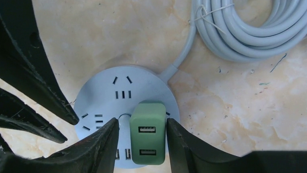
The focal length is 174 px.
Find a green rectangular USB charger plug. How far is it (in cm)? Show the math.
Pixel: (148, 138)
Edge pixels: (130, 133), (165, 133)
Size in the image = 165 - 130 = 35 px
Real size ≈ 2.6 cm
Depth = focal length × real size / size in the image = 174 × 2.6 / 35 = 12.9 cm
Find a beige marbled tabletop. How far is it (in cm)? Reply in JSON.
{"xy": [238, 112], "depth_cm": 19.7}
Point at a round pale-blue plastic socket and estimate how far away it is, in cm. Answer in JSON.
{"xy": [98, 91], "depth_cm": 16.8}
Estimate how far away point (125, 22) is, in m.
0.182
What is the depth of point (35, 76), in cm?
10.7
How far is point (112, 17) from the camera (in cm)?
18.1
